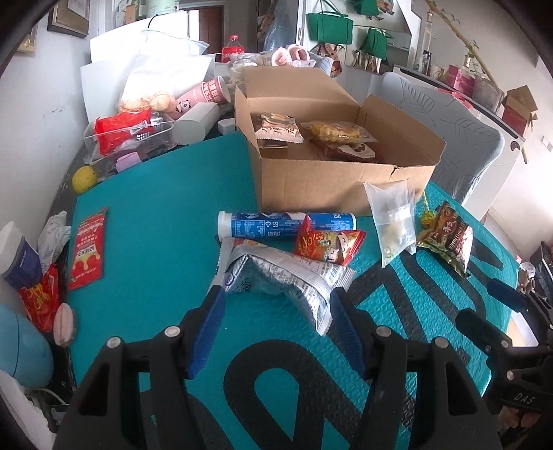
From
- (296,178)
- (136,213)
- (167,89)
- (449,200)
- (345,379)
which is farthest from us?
(167,89)

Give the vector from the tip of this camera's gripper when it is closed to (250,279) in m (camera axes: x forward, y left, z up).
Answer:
(0.040, 0.020, -0.002)

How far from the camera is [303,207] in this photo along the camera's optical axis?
229mm

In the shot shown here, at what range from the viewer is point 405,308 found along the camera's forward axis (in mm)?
179

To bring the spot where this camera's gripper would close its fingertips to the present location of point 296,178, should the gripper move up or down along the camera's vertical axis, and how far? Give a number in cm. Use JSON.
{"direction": "up", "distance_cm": 8.7}

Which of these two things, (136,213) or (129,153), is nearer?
(136,213)

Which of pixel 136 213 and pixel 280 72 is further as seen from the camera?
pixel 280 72

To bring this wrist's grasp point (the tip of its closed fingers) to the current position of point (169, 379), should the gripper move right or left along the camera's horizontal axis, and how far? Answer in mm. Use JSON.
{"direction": "left", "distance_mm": 33}

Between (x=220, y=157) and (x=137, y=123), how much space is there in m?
0.22

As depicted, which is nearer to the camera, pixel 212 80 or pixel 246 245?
pixel 246 245

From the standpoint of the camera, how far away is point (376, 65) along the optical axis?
1.68 metres

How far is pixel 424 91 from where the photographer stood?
1.410 feet

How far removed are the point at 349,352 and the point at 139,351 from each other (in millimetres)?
88

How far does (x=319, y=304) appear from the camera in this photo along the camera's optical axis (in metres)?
0.16

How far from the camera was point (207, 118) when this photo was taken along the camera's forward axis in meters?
0.39

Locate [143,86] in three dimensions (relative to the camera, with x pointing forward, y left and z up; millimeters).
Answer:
(343, 318, 353)

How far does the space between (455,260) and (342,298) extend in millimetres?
217

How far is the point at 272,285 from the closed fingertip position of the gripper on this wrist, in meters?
0.03

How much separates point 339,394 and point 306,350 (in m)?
0.05

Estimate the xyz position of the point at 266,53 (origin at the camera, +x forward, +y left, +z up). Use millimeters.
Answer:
(453, 26, 527)

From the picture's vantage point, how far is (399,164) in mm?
291

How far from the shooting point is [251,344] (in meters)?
0.16

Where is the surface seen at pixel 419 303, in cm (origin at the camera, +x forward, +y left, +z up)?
(18.2, -15.5, -7.5)

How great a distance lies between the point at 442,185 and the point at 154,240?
65.3cm

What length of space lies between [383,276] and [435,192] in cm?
25.7

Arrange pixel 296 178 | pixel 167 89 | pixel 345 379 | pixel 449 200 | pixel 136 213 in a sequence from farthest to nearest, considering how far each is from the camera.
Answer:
pixel 167 89, pixel 449 200, pixel 136 213, pixel 296 178, pixel 345 379

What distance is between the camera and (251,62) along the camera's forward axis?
458 millimetres
